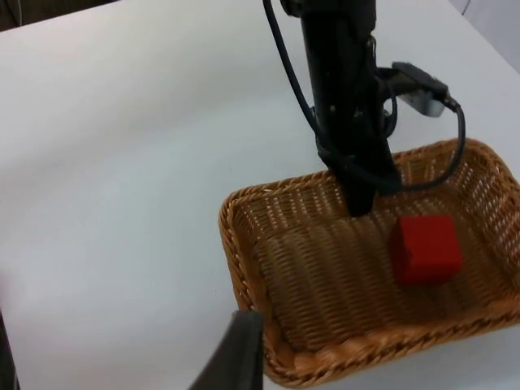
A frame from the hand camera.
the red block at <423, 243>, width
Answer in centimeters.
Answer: Around 6.7 cm across.
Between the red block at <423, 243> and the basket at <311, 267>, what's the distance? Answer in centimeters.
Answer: ~11.0 cm
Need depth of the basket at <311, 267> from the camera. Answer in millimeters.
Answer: Its depth is about 500 mm.
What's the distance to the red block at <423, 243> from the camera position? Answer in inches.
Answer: 18.1 in from the camera.
